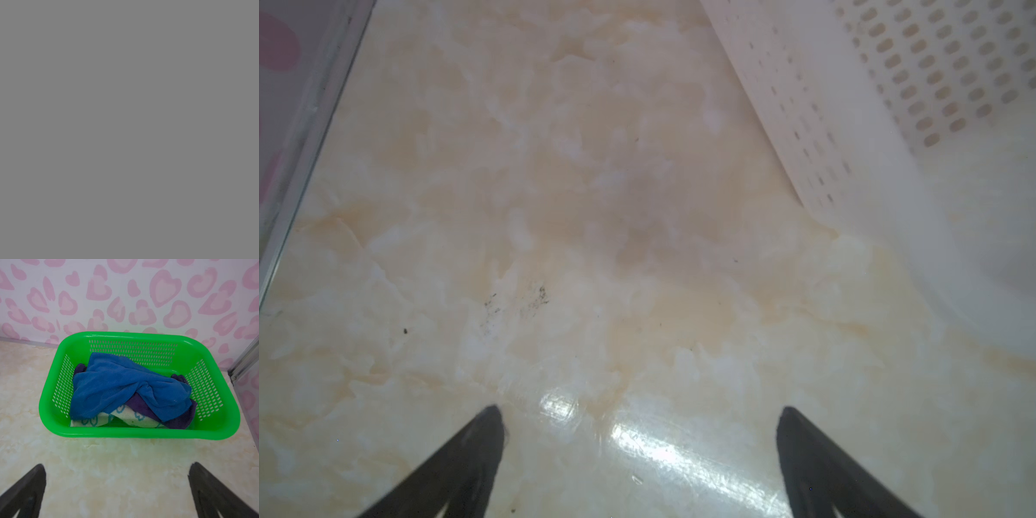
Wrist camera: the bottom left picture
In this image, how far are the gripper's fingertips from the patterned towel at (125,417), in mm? 215 mm
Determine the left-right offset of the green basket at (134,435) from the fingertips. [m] right by 0.032 m
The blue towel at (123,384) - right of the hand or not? yes
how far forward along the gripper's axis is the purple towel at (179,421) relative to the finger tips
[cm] 19.6 cm
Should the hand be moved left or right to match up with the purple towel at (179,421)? right
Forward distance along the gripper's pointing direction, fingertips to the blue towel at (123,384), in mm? 218 mm
